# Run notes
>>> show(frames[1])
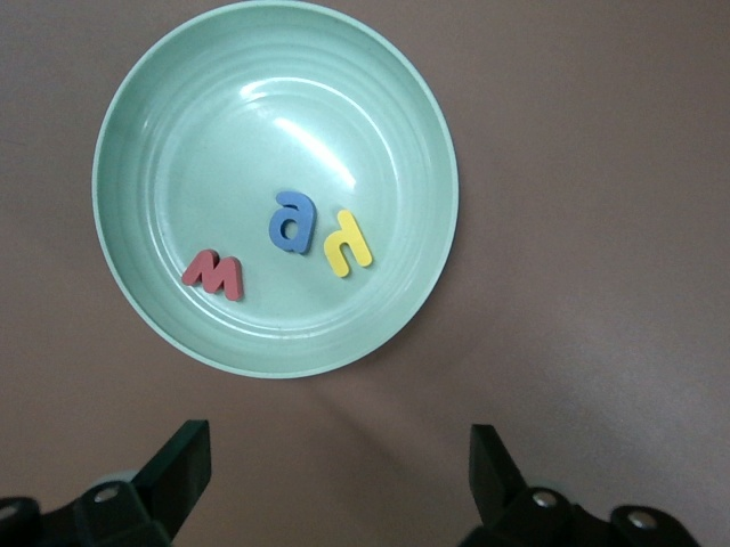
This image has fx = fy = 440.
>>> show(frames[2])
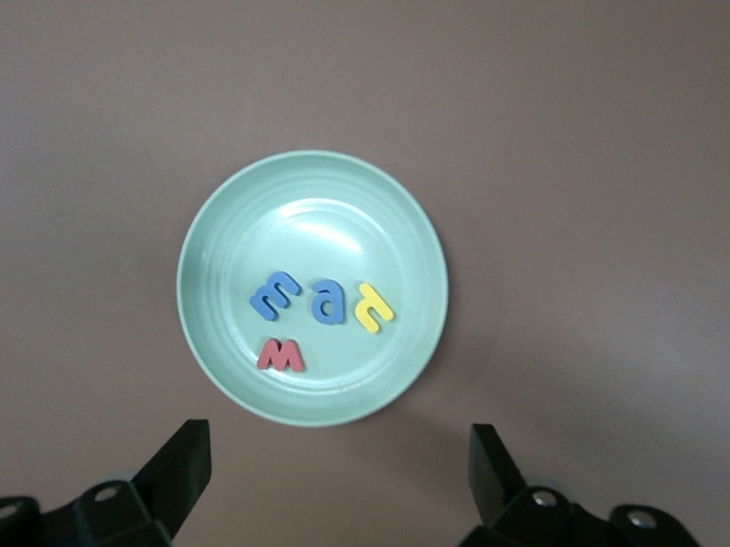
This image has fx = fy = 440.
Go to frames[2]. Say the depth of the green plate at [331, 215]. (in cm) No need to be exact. Close to 34 centimeters.
